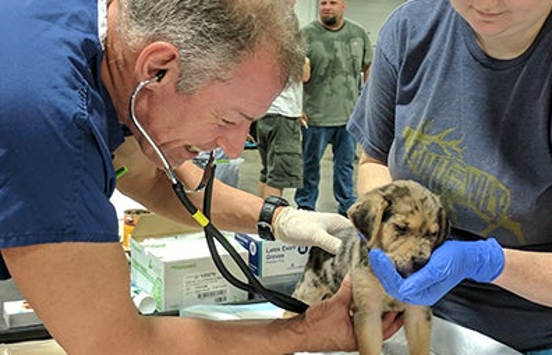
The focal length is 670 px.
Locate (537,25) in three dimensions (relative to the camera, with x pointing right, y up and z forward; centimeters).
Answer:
(46, 26, 115)

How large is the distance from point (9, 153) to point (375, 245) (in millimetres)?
672

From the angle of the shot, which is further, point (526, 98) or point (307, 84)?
point (307, 84)

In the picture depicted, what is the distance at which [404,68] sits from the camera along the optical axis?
4.49 ft

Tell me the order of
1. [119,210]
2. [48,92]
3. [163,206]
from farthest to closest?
[119,210], [163,206], [48,92]

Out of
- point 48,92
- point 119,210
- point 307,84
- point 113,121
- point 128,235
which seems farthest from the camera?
point 307,84

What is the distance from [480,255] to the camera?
1.09 meters

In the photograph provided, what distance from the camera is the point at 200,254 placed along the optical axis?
1.71 meters

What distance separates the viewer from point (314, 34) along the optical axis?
5466 mm

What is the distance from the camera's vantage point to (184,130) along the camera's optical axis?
1052mm

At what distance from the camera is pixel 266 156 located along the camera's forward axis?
5.35 meters

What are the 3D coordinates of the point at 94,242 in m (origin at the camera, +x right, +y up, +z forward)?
(-0.23, -0.08, 0.88)

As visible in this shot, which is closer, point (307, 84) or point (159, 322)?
point (159, 322)

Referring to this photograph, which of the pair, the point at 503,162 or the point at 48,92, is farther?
the point at 503,162

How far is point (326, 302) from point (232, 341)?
0.24 m

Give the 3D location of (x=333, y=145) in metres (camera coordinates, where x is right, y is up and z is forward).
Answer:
(0.49, 0.28, 5.73)

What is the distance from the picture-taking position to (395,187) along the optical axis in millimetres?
1230

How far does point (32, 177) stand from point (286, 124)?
172 inches

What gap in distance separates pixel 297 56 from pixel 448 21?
1.27 ft

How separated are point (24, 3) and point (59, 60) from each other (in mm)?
125

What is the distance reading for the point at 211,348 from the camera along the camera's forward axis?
111 cm

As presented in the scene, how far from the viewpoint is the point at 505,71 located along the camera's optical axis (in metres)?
1.19

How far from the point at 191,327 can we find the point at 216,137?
31 centimetres
